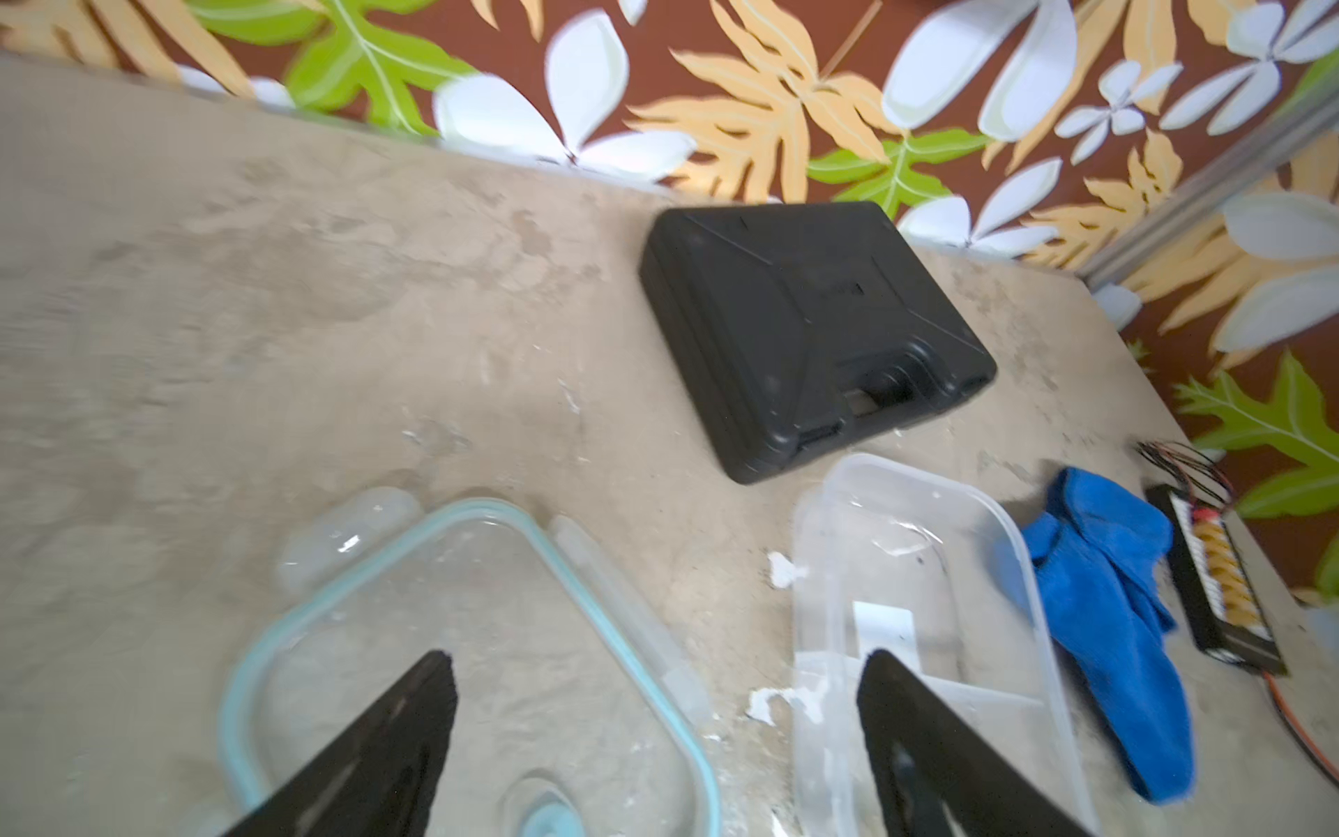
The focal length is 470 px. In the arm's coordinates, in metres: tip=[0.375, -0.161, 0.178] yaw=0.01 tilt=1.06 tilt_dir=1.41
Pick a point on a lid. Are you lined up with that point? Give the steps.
Lid: pixel (574, 754)
Where the gripper would land if lowered straight down: (565, 709)
Offset right in the image ≈ 0.006 m
Offset up in the image ≈ -0.017 m
Image right, in the arm's axes = (cos(yaw), sin(yaw)) = (cos(0.01), sin(0.01)) = (1.000, 0.010)
Image up, in the arm's axes = (-sin(yaw), cos(yaw)) = (-0.010, 1.000)
Move = offset right × image right + offset up × image up = 0.006 × (1.000, 0.010) + (-0.017) × (-0.010, 1.000) = (0.006, -0.017) m
Target = tip + move = (0.375, -0.161) + (0.006, -0.017) = (0.381, -0.178) m
Length of the move = √(0.006² + (-0.017)²) = 0.018 m
Lined up (within 0.02 m)? 0.018 < 0.02, so yes
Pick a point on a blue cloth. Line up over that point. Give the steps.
Blue cloth: pixel (1099, 538)
Where the gripper would land if lowered straight down: (565, 709)
Offset right in the image ≈ 0.383 m
Offset up in the image ≈ 0.106 m
Image right, in the arm's axes = (cos(yaw), sin(yaw)) = (cos(0.01), sin(0.01)) = (1.000, 0.010)
Image up, in the arm's axes = (-sin(yaw), cos(yaw)) = (-0.010, 1.000)
Move = offset right × image right + offset up × image up = 0.383 × (1.000, 0.010) + 0.106 × (-0.010, 1.000) = (0.382, 0.110) m
Target = tip + move = (0.375, -0.161) + (0.382, 0.110) = (0.757, -0.051) m
Length of the move = √(0.382² + 0.110²) = 0.398 m
Lined up to begin with (within 0.02 m)? 0.398 ≥ 0.02, so no
